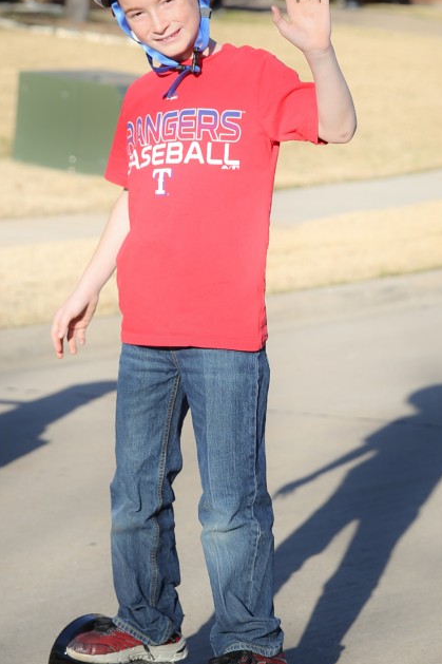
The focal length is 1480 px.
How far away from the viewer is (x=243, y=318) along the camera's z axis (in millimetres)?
3718

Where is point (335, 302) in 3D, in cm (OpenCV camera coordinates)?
(81, -21, 1050)

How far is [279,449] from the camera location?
7.00 metres

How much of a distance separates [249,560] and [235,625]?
193 millimetres

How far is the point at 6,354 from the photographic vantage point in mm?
8910

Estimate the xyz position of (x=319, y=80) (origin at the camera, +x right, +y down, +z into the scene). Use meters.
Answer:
(0.23, -0.59, 3.48)

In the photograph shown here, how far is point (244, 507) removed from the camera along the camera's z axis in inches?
149

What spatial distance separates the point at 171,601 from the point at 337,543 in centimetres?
175

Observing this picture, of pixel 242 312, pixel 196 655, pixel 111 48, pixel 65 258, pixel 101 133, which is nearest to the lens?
pixel 242 312

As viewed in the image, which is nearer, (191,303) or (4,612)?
(191,303)

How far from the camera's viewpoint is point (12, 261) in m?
11.3

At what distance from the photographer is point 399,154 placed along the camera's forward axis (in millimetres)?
18537

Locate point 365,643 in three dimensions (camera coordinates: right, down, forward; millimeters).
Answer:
(458, 986, 4693)

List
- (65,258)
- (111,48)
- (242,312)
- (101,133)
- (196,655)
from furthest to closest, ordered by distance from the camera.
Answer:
(111,48) > (101,133) > (65,258) > (196,655) > (242,312)

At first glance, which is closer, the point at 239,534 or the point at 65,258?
the point at 239,534

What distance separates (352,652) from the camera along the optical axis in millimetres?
4611

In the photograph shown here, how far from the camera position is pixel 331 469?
6.69 m

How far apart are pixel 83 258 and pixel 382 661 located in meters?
7.35

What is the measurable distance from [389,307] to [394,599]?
567 cm

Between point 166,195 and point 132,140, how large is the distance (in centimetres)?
23

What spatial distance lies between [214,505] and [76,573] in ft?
5.49

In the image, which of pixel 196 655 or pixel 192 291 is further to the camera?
pixel 196 655

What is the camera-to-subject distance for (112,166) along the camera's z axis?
4.07m
